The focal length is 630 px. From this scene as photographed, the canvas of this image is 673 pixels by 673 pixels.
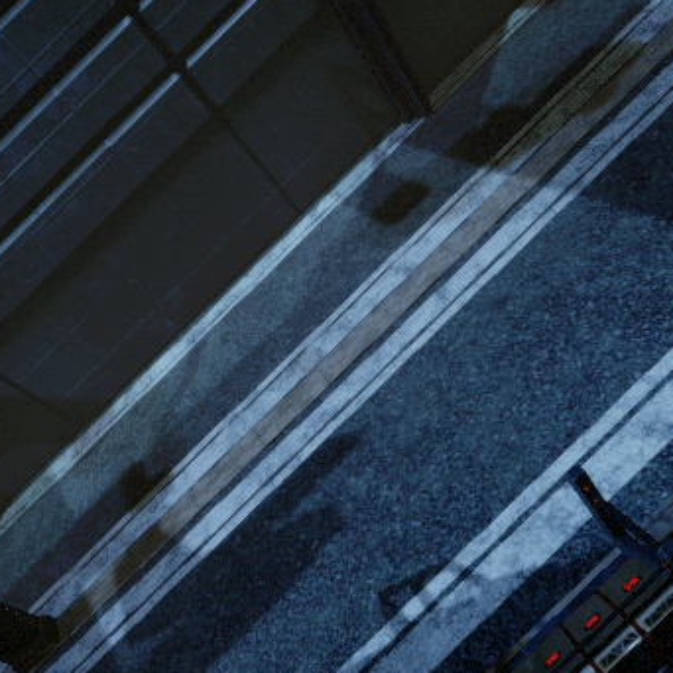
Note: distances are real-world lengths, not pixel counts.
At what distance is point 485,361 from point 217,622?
4.29 meters

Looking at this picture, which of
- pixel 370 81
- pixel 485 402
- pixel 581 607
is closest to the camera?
pixel 581 607

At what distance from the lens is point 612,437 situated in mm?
5340

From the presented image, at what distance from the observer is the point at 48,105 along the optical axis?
36.2 feet

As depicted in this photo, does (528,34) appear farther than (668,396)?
Yes

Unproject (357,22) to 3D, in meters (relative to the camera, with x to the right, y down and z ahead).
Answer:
(0.47, -5.15, 11.88)

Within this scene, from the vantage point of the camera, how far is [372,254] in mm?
10361

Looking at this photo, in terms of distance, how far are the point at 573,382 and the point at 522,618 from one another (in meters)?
2.44

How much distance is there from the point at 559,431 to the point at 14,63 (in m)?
9.56

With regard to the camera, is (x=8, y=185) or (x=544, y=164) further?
(x=8, y=185)

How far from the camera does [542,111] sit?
32.8 feet

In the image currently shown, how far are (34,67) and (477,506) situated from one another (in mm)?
9325

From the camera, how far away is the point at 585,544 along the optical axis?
15.8 feet

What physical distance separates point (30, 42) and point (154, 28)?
1768 millimetres

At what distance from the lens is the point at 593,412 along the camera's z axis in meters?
5.67

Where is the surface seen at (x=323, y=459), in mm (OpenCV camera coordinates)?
(-137, 1555, 7734)

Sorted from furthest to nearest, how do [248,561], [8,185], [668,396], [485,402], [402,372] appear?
[8,185], [402,372], [248,561], [485,402], [668,396]

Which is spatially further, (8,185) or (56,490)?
(56,490)

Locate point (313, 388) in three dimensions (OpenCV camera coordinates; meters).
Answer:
(-0.28, 0.78, 8.87)

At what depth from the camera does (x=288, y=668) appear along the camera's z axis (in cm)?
590

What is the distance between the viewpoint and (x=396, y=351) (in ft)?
27.1

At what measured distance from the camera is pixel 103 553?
9.52 meters

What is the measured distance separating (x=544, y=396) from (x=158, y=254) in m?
8.44
